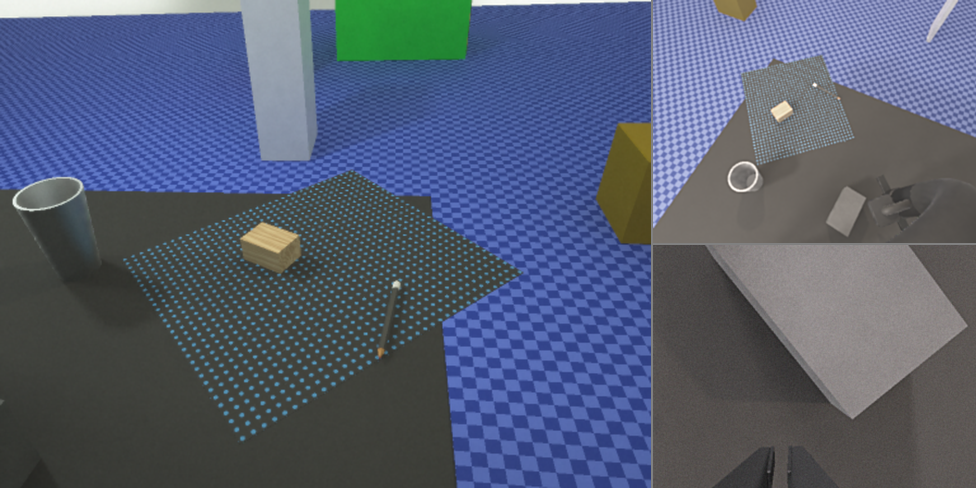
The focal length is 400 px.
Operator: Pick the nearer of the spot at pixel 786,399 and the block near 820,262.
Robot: The block near 820,262 is nearer the lens.
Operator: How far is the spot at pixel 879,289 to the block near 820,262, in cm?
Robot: Somewhere around 2.4 centimeters.
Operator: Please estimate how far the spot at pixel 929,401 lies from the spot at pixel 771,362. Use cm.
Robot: I'd say 9.4 centimeters.
